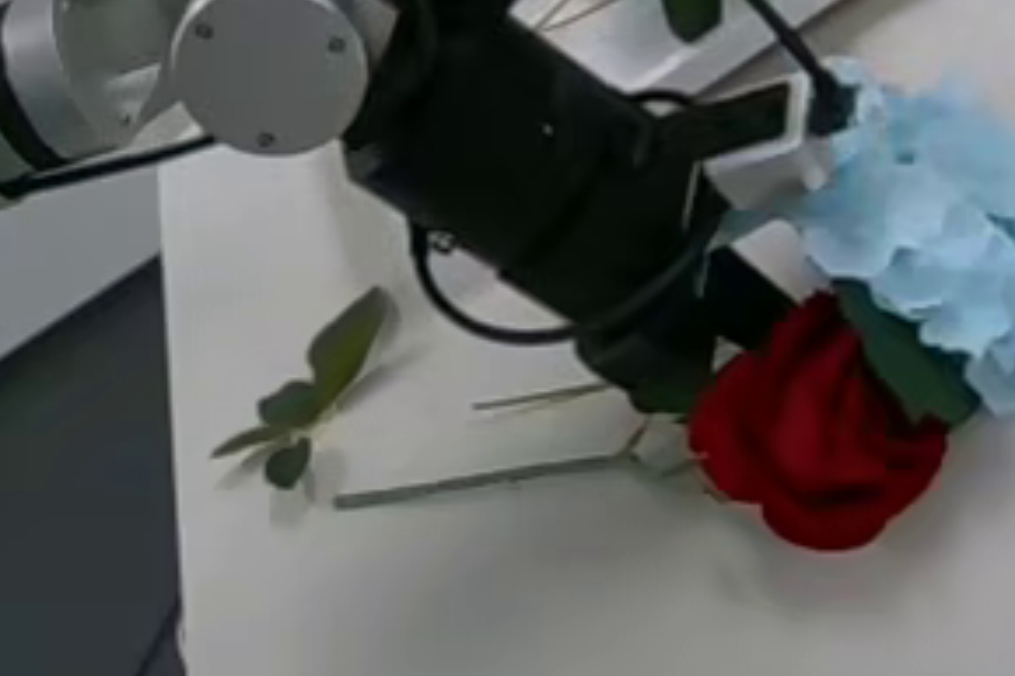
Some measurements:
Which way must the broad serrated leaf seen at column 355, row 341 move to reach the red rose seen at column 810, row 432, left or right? right
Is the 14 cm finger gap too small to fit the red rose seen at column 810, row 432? no
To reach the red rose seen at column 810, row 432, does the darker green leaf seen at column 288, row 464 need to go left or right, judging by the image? right
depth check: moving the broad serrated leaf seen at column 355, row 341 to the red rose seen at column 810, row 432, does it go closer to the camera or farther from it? closer
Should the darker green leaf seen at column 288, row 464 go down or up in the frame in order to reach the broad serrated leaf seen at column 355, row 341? up
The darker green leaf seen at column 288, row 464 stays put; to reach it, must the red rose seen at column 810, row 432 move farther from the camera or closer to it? farther
